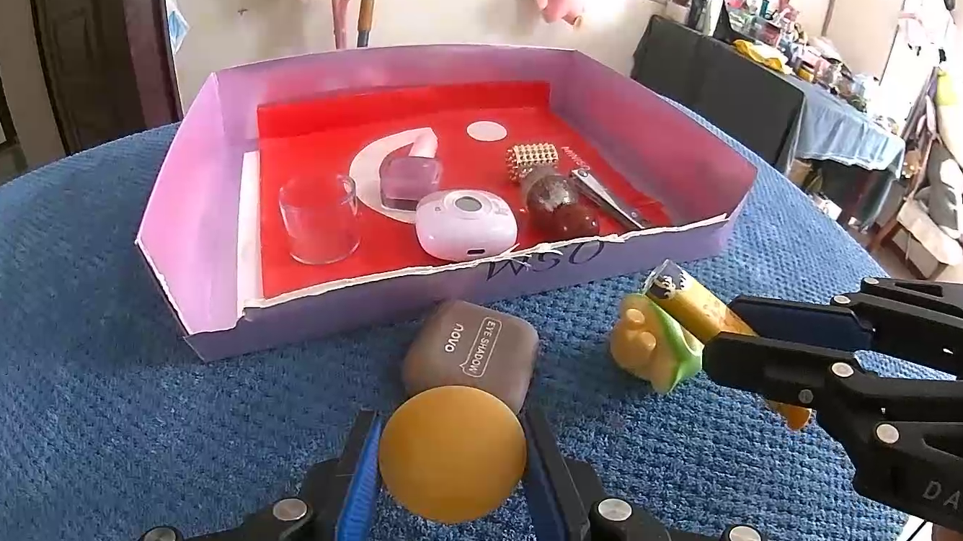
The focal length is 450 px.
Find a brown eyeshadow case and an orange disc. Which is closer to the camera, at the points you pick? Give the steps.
Brown eyeshadow case: at (478, 347), depth: about 16.6 cm
Orange disc: at (454, 441), depth: about 10.4 cm
Depths: 10.4 < 16.6
Closer to the camera: orange disc
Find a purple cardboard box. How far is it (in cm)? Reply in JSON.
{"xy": [198, 240], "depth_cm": 19.2}
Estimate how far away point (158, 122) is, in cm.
50.3
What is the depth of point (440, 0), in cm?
99.8
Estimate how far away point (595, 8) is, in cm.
111.6
